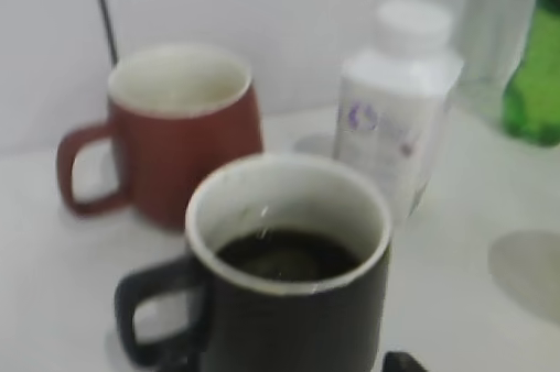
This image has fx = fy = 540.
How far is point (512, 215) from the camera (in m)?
0.34
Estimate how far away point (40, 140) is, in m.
0.38
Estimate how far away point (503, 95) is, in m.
0.41
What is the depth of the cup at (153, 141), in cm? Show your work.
Real size ≈ 12.7 cm
Opposite edges: (79, 214), (239, 58)
Size in pixels = √((239 - 79)² + (214 - 58)²) = 223 px
Distance from the camera = focal length × real size / size in pixels = 540 × 12.7 / 223 = 30.8 cm
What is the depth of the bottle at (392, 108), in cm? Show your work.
Real size ≈ 5.8 cm
Opposite edges: (341, 93), (444, 123)
Size in pixels = √((444 - 341)² + (123 - 93)²) = 107 px
Distance from the camera = focal length × real size / size in pixels = 540 × 5.8 / 107 = 29.3 cm
